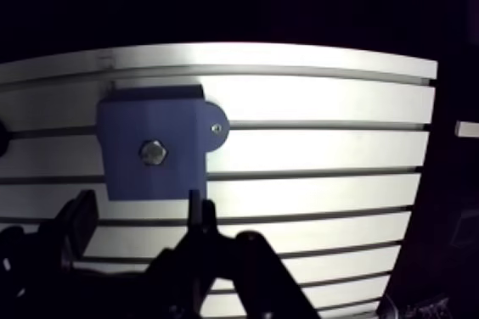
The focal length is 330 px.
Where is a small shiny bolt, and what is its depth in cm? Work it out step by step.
Location: (152, 151)
Edges: (143, 144), (161, 162)
Apparent size = √((161 − 143)² + (162 − 144)²) = 25 px
Actual size ≈ 1.8 cm
Distance from the camera = focal length × actual size ÷ apparent size = 330 × 1.8 ÷ 25 = 23.8 cm
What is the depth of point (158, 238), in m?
0.34
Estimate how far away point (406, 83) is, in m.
0.27
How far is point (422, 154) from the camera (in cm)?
30.2
